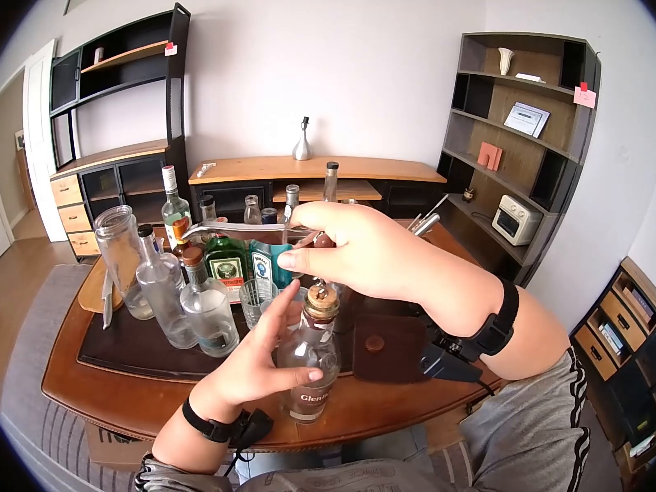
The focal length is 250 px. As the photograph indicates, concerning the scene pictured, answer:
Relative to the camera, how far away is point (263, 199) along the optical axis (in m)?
1.55

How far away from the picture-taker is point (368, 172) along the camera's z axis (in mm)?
1881

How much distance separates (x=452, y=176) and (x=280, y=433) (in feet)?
7.45

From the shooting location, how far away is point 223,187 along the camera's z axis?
4.695ft

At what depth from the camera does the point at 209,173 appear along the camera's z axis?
1416 mm

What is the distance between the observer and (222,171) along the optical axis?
1.45 meters

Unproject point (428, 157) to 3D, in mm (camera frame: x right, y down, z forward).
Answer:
(943, -834, 2135)

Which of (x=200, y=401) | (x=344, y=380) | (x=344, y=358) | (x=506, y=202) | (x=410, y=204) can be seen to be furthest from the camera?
(x=410, y=204)

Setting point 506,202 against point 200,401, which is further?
point 506,202

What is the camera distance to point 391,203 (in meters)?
1.84

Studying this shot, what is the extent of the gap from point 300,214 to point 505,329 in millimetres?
200

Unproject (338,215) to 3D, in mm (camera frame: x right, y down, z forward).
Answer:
(8, -22, 183)

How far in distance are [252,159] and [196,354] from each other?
1497mm

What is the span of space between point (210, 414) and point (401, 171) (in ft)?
6.61

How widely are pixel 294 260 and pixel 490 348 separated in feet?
0.60

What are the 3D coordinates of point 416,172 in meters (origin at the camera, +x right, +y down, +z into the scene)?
(0.725, -0.605, 1.922)

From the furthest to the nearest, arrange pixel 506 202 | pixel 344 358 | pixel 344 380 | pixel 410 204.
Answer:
pixel 410 204, pixel 506 202, pixel 344 358, pixel 344 380

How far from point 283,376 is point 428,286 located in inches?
6.37

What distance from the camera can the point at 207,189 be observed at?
1.39 meters

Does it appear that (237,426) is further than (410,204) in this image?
No

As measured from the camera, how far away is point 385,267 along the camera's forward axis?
172mm

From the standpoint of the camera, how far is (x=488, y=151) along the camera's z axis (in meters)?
1.61
